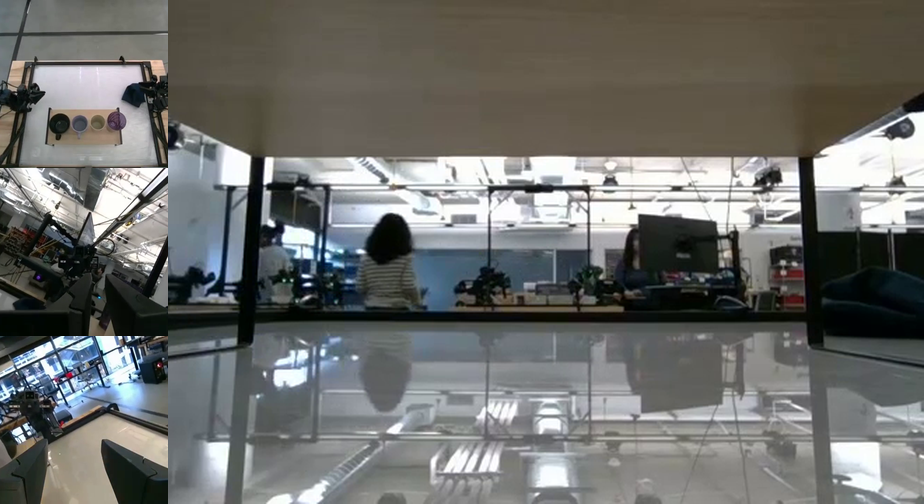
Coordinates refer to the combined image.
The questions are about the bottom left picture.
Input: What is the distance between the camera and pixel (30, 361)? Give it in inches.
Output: Pixel (30, 361) sits about 172 in away.
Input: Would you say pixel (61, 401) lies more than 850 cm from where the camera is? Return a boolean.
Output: false
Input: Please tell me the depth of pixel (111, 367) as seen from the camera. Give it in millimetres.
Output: Pixel (111, 367) sits about 4979 mm away.
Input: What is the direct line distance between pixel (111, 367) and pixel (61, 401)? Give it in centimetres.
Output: About 190 cm.
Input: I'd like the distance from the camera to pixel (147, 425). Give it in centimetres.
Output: I'd estimate 63 cm.
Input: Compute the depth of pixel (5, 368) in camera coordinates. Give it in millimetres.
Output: It's about 4201 mm away.
